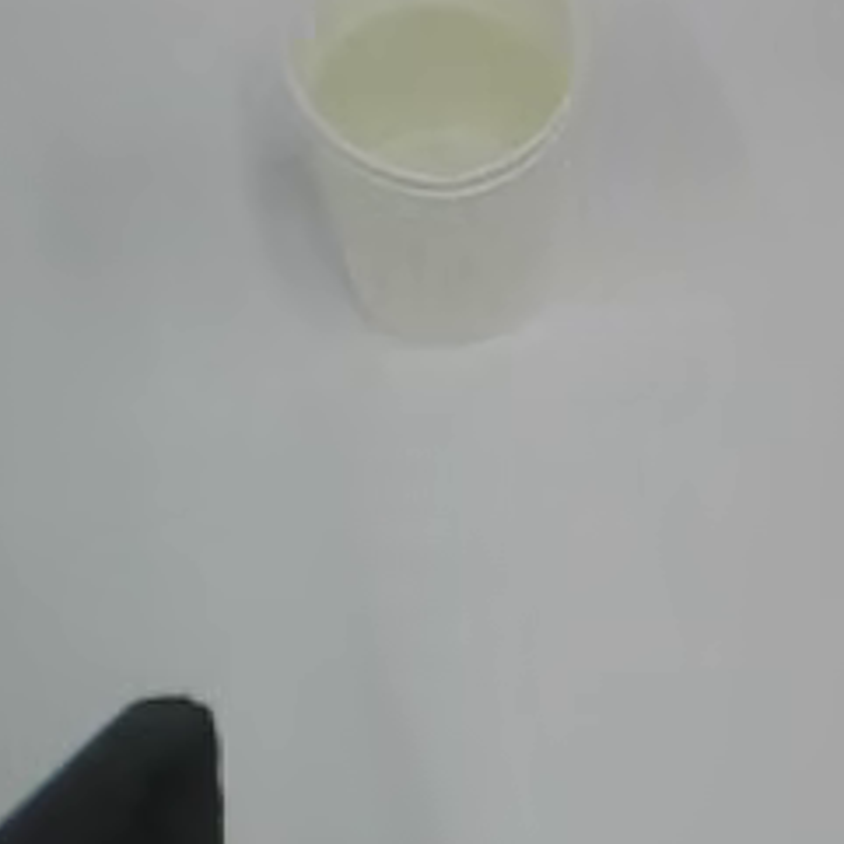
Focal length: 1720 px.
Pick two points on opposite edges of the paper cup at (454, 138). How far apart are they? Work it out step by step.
True size ≈ 5.5 cm
Opposite edges: (301, 118), (551, 152)
Size in the image = √((551 − 301)² + (152 − 118)²) = 252 px
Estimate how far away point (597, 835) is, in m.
0.39
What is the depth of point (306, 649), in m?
0.41
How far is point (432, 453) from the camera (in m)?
0.44
